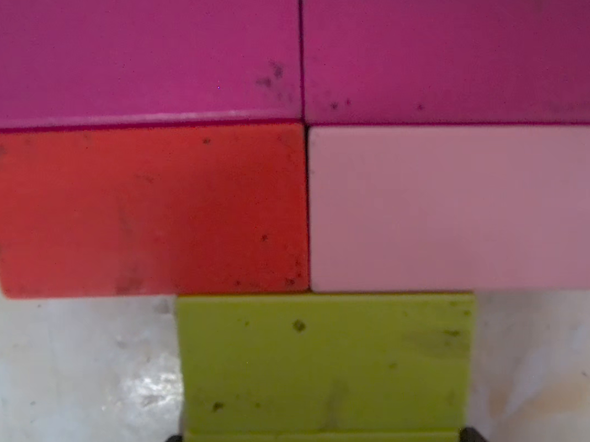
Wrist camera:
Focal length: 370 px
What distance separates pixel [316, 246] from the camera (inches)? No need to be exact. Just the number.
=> 3
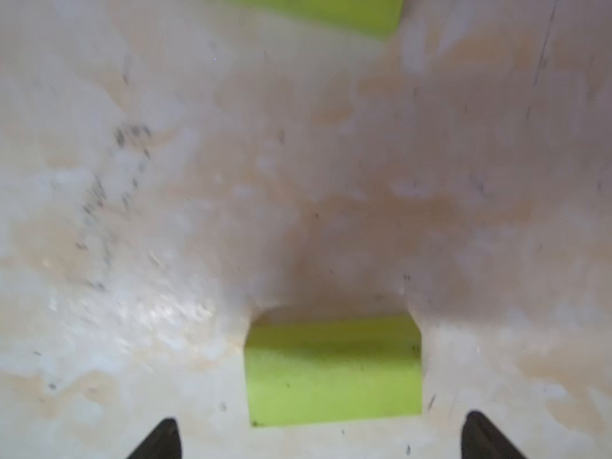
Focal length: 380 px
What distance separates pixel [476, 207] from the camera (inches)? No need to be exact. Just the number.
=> 5
